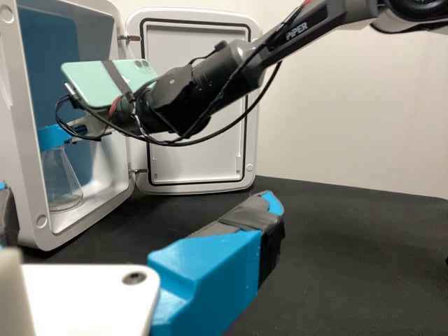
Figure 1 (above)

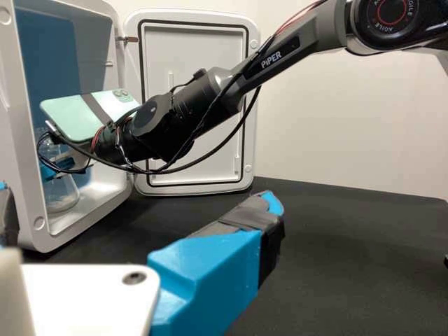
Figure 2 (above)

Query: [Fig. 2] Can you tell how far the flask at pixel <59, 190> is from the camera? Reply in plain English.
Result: Around 57.9 centimeters.
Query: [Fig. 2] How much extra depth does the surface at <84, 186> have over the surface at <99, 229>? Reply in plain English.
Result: My estimate is 11.4 centimeters.
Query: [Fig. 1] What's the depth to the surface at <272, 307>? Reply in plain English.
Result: The camera is 37.7 centimeters from the surface at <272, 307>.
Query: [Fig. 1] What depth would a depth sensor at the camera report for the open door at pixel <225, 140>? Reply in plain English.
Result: About 71.3 centimeters.
